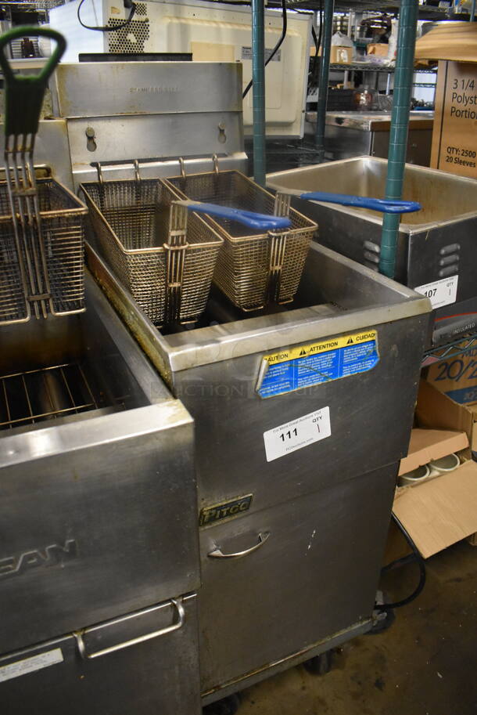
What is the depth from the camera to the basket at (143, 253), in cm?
101.7
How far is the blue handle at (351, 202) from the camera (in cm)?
69.7
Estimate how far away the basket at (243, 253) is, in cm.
106.5
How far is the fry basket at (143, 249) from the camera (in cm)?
101.7
